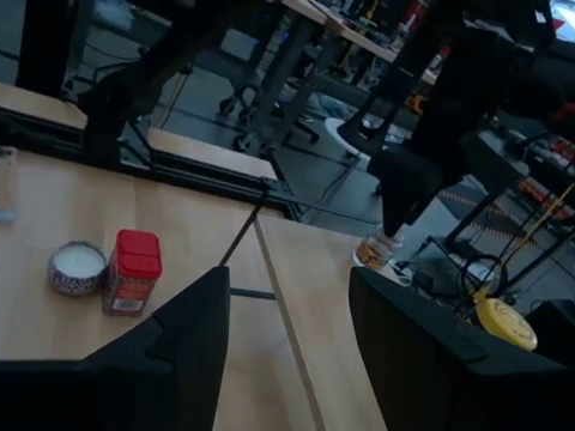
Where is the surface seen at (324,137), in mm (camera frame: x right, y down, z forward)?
(325, -717, 3604)

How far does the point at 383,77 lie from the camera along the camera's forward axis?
1826 millimetres

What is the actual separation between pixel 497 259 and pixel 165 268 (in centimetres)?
252.3

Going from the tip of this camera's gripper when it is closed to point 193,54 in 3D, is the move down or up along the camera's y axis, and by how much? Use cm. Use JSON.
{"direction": "up", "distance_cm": 23.2}

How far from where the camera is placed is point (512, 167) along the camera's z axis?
0.384 m

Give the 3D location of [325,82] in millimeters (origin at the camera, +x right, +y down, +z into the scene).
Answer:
(244, -886, 2612)

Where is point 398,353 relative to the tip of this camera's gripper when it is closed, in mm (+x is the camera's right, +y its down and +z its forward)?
(21, 9, -30)

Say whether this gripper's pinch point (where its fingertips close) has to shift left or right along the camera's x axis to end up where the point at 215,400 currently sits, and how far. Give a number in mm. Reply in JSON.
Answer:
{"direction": "left", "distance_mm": 17}

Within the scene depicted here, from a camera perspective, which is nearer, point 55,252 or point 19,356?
point 19,356

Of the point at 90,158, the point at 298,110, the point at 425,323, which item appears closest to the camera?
the point at 425,323

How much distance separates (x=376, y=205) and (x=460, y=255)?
0.706m

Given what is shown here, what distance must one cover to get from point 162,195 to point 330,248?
316 millimetres

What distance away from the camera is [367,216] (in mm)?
2897

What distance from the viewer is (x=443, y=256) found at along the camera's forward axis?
287.4 centimetres

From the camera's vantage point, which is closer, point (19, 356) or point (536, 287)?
point (19, 356)

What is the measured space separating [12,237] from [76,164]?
19.0 centimetres

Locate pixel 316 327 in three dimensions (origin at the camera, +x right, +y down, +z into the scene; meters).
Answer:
(0.027, 0.107, 0.375)

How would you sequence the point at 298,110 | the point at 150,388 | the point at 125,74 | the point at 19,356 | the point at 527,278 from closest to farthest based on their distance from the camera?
the point at 150,388, the point at 19,356, the point at 125,74, the point at 298,110, the point at 527,278

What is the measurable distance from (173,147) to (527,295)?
292.3 cm

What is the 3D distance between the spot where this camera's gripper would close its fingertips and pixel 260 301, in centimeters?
48.3

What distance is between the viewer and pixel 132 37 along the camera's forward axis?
2588 millimetres

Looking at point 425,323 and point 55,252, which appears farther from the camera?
point 55,252

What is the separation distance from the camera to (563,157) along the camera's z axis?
2.382 meters

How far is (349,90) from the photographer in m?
2.645

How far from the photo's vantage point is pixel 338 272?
1.521 feet

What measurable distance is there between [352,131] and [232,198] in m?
1.246

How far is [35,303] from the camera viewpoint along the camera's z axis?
1.290 feet
